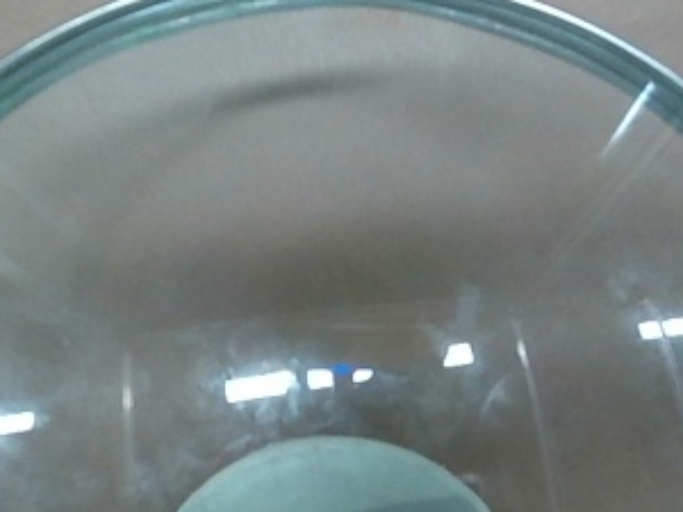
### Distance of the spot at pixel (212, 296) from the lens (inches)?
Estimated at 10.9 inches.

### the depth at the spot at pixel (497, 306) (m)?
Around 0.275 metres.

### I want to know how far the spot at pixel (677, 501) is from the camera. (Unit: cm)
27.1 centimetres.

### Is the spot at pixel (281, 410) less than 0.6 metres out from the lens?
yes

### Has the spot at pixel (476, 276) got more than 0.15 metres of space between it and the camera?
yes

